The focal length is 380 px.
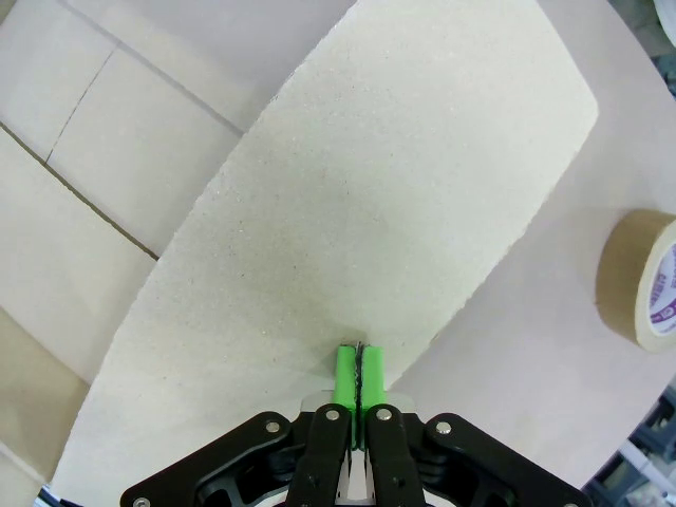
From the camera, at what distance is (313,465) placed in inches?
3.16

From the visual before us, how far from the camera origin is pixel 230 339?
0.435 feet

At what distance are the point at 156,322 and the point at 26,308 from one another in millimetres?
191

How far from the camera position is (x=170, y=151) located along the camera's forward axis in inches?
8.15

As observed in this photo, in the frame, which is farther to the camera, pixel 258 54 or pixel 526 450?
pixel 526 450

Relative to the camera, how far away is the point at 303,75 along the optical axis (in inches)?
4.40

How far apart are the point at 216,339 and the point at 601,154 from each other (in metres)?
0.287

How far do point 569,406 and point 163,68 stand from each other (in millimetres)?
416

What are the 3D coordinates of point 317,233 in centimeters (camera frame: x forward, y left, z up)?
(12.7, 0.7, 0.9)

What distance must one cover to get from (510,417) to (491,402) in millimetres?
30

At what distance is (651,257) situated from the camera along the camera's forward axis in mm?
209

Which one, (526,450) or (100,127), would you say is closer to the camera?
(100,127)

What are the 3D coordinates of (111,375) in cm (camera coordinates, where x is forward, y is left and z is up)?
(12.9, 9.0, -4.5)

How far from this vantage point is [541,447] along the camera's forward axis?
299 mm

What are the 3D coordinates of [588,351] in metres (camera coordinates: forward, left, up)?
(0.277, -0.217, -0.078)

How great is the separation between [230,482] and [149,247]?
17.5 cm

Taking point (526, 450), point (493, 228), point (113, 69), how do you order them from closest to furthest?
point (493, 228), point (113, 69), point (526, 450)

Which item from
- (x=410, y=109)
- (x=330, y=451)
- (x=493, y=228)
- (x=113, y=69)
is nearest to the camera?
(x=330, y=451)

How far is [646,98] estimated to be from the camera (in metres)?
0.228

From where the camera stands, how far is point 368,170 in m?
0.124

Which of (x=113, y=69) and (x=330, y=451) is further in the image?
(x=113, y=69)

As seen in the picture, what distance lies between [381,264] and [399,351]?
0.126 feet

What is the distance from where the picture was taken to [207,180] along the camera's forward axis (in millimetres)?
213
